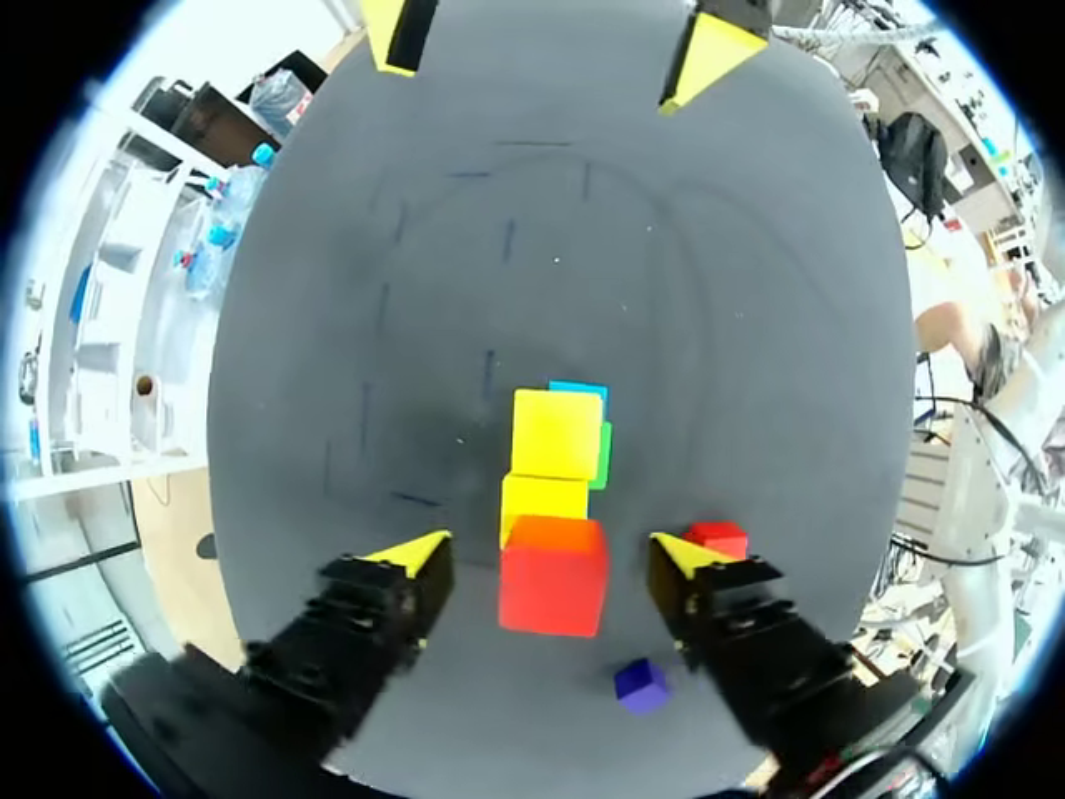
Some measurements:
Towing the purple cube at (641, 689) and the red cube at (556, 561) away from the lens together, is the red cube at (556, 561) the trailing one?
Yes.
If the photo is trimmed a little at a time from the bottom, which of the purple cube at (641, 689) or the yellow cube at (556, 423) gets cut off first?
The purple cube.
If the red cube at (556, 561) and the purple cube at (641, 689) were towed in a line straight toward the camera, would the red cube at (556, 561) be in front?
Yes.
